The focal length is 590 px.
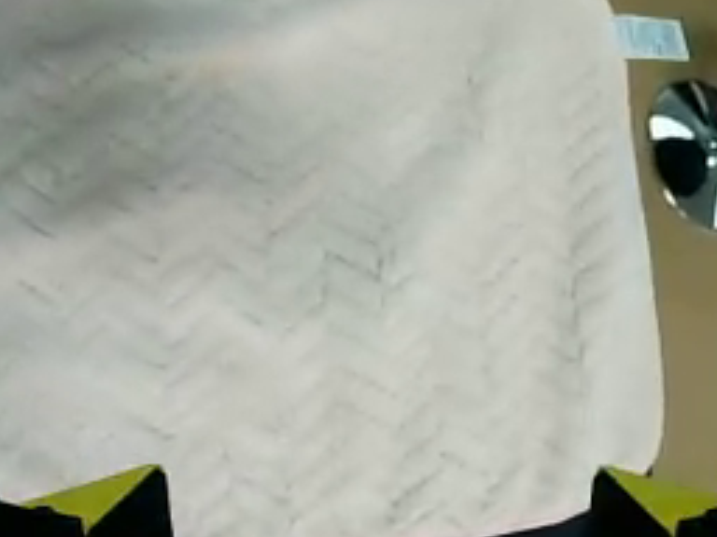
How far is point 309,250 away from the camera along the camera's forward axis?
280mm

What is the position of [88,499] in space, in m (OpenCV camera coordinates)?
(-0.049, 0.042, 0.093)

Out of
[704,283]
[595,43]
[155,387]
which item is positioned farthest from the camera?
[704,283]

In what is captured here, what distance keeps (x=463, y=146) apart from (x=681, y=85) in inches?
45.04

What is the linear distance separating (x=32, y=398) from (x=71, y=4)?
0.702ft

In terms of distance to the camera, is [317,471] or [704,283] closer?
[317,471]

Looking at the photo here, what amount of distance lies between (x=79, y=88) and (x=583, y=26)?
0.28 m

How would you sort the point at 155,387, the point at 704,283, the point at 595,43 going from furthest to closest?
the point at 704,283, the point at 595,43, the point at 155,387

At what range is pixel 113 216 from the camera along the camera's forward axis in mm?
271

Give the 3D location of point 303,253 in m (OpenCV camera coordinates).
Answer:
(-0.026, -0.007, 0.280)

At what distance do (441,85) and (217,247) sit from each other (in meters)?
0.14

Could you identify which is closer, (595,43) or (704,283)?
(595,43)

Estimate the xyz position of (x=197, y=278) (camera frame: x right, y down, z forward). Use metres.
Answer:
(-0.076, 0.004, 0.273)

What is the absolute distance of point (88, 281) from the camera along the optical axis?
0.27 meters

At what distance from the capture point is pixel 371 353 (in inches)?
10.88

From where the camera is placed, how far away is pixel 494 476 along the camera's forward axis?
0.901ft

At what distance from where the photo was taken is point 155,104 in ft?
0.92

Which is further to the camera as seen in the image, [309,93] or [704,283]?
[704,283]

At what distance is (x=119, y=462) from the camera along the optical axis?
0.841ft

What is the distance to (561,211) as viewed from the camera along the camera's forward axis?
0.968 ft

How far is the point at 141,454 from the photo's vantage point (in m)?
0.26

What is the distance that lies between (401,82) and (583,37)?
0.379 ft

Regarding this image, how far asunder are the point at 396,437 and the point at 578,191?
15.9cm
